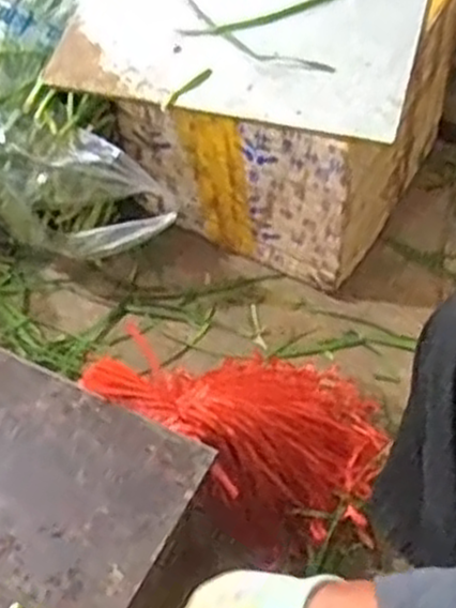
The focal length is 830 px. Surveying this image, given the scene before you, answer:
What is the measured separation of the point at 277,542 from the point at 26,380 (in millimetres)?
311

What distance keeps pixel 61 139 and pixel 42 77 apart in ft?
0.24

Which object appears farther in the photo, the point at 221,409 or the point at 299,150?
the point at 299,150

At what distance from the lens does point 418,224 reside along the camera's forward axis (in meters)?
1.17

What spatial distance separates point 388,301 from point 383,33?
0.38m

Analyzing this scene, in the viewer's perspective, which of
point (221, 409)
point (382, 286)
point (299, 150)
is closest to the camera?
point (221, 409)

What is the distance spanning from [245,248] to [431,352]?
1.989 ft

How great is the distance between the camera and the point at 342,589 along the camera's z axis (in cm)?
48.1

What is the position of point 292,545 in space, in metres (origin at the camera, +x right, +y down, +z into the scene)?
(0.069, 0.258, 0.861)

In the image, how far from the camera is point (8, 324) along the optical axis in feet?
3.60

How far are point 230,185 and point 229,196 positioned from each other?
0.071 feet

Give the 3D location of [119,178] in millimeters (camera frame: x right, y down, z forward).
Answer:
(-122, -140, 953)

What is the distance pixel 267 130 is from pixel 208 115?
0.07 m

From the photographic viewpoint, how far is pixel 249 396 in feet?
2.77

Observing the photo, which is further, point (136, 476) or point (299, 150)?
point (299, 150)

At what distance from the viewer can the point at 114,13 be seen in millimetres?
988

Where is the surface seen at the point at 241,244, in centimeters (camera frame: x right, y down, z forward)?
(1.9, -7.9, 114.3)

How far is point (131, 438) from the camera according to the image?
2.396 ft

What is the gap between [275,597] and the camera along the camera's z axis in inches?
19.07

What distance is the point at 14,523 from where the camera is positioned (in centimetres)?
69.0

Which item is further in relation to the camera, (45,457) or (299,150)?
(299,150)

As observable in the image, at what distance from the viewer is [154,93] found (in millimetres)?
920

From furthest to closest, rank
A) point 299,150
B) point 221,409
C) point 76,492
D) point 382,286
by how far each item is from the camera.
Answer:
point 382,286 → point 299,150 → point 221,409 → point 76,492
